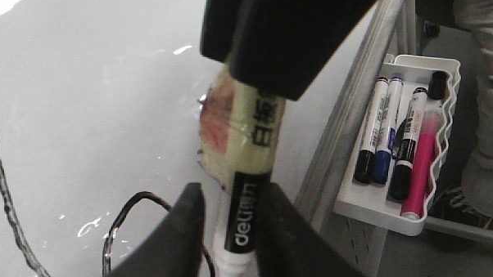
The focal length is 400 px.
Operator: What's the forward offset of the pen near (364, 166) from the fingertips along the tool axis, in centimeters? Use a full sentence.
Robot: The forward offset of the pen near (364, 166) from the gripper's fingertips along the approach axis is 28.5 cm.
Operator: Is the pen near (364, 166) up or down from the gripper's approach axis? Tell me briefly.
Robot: Move down.
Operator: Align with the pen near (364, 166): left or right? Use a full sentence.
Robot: For alignment with the pen near (364, 166), the direction of travel is right.
